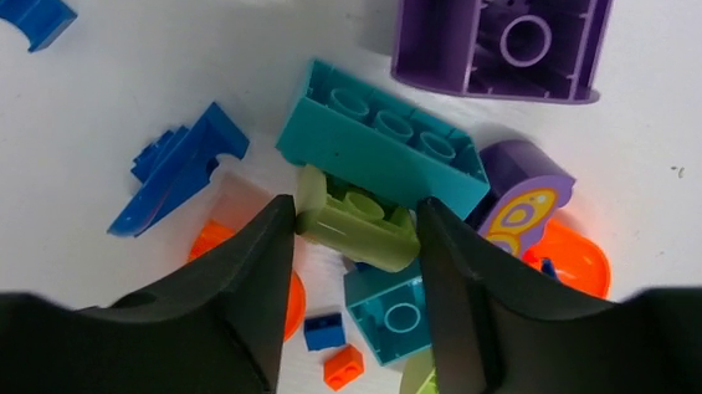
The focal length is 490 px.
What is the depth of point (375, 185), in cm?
14.6
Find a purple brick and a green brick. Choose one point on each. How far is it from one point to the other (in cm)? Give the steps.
Purple brick: pixel (501, 35), depth ~ 13.0 cm
Green brick: pixel (355, 219), depth ~ 13.4 cm
Offset across the image ~ 6.3 cm
Depth offset = 13.4 - 13.0 = 0.4 cm
Distance = sqrt(offset across the image**2 + depth offset**2) = sqrt(6.3**2 + 0.4**2) = 6.3 cm
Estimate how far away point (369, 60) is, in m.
0.165
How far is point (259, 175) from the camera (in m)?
0.176
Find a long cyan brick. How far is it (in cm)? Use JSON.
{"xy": [380, 138], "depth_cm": 14.0}
